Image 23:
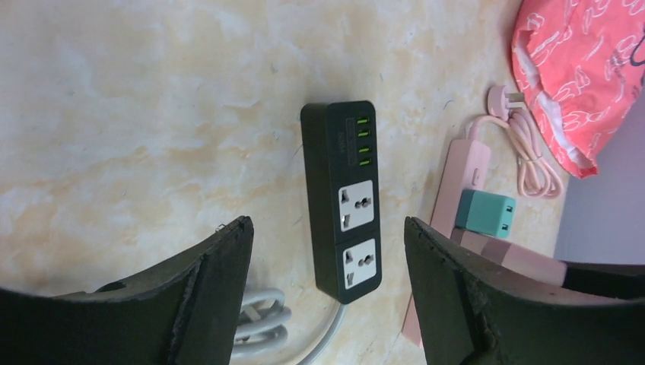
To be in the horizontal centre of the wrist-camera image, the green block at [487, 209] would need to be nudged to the left.
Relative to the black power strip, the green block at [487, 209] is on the right in the image.
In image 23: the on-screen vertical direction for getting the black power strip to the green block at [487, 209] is down
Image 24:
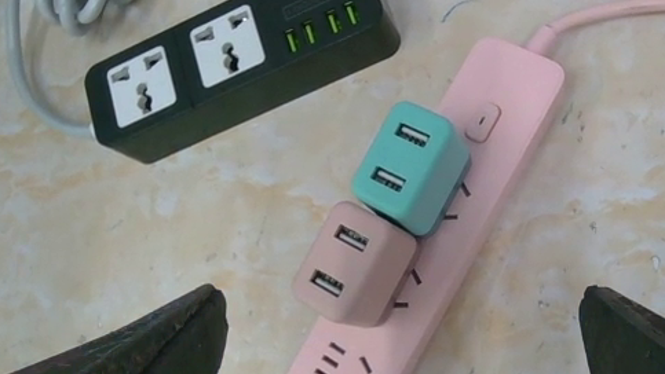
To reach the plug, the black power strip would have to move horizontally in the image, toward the right.
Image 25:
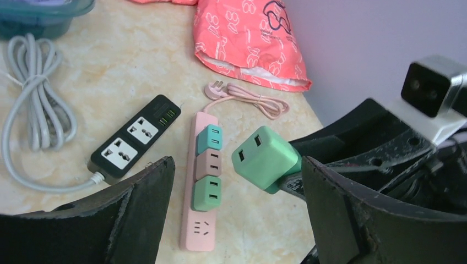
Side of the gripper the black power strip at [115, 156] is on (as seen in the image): left
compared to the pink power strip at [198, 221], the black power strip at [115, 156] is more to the left in this shot.
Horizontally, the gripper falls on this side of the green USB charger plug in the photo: left
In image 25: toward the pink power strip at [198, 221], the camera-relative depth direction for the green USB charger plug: farther
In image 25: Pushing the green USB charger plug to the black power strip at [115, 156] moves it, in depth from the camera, farther
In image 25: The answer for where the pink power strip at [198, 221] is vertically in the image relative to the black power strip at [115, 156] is down.
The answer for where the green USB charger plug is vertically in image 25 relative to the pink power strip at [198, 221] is up.
